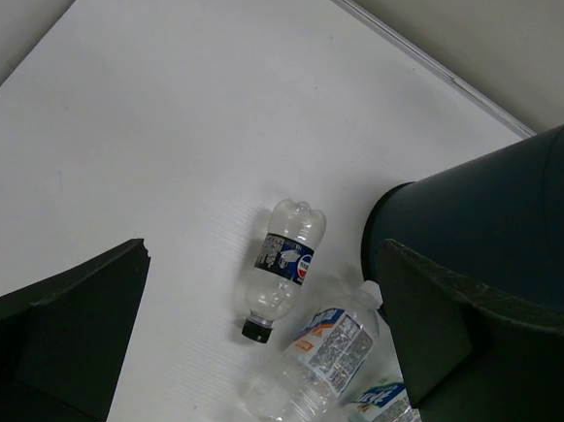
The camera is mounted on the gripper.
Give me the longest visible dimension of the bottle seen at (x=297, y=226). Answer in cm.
approx. 15.6 cm
